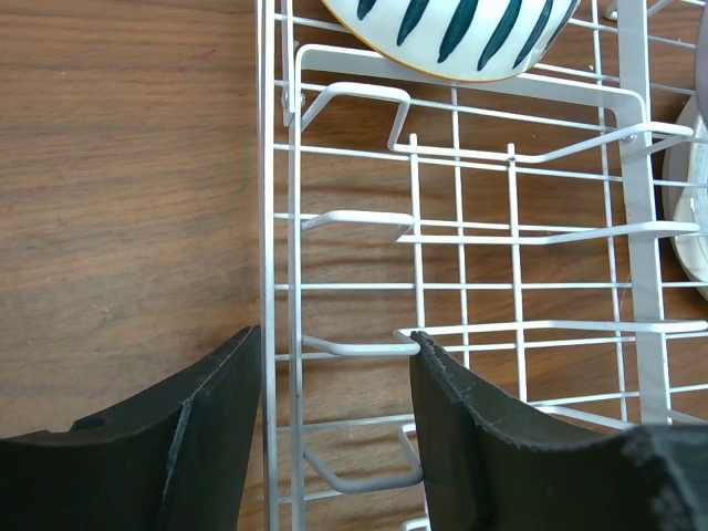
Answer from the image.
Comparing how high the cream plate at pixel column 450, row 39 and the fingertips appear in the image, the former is higher.
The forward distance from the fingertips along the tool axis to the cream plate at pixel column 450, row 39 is 8.0cm.
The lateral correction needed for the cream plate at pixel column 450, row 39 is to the right.
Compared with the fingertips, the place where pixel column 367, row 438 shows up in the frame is lower.
